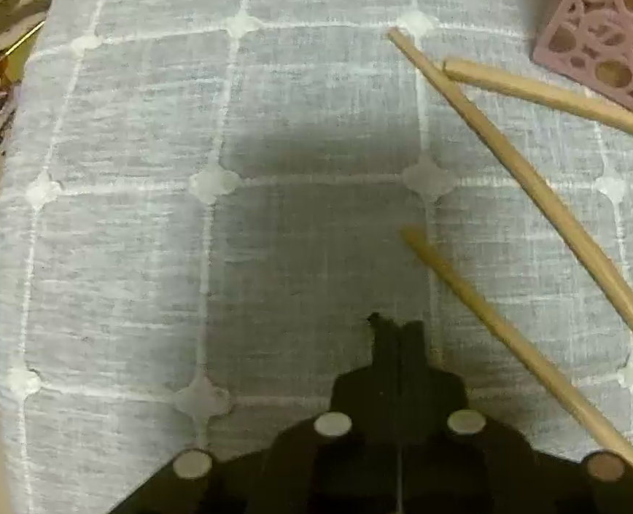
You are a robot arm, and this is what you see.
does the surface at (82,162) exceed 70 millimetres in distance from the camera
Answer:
Yes
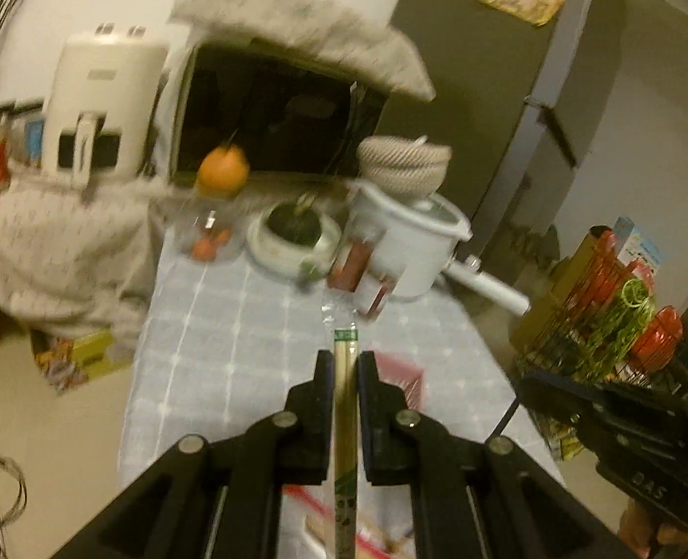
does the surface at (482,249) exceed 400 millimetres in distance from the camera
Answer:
Yes
